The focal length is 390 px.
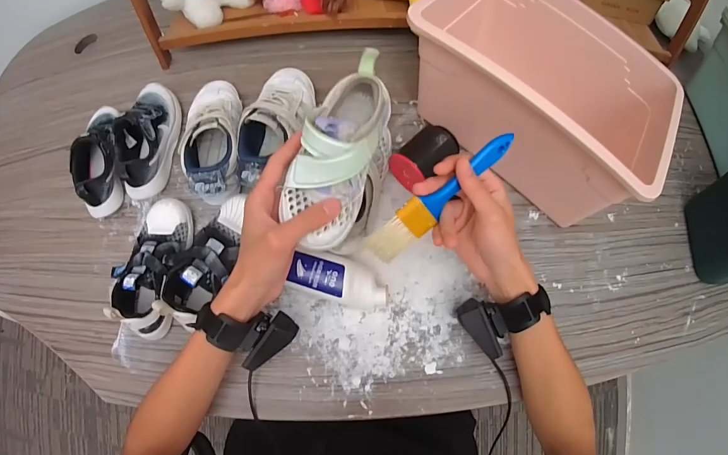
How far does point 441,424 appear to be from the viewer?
585 millimetres

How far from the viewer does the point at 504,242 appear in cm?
35.1

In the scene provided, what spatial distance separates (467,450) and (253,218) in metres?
0.568

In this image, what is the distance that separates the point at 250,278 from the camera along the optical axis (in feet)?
1.064

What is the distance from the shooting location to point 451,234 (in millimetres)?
352

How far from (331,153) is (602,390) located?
1360mm

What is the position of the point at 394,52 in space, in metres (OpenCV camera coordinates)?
(0.051, -0.265, 0.548)

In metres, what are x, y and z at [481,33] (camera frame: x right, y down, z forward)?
(0.188, -0.298, 0.530)

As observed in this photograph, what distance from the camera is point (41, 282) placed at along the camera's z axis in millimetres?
423

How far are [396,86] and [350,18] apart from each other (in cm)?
12.8

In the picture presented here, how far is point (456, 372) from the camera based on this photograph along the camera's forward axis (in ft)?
1.380

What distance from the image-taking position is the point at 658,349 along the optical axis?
0.436 meters

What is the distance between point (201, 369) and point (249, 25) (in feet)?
1.589

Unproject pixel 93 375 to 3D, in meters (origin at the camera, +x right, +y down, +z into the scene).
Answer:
(-0.347, 0.198, 0.389)

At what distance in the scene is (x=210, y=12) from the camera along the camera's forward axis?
0.503 meters

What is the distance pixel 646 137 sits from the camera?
0.389m

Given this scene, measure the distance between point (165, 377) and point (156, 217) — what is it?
199mm

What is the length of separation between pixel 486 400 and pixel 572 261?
213 millimetres
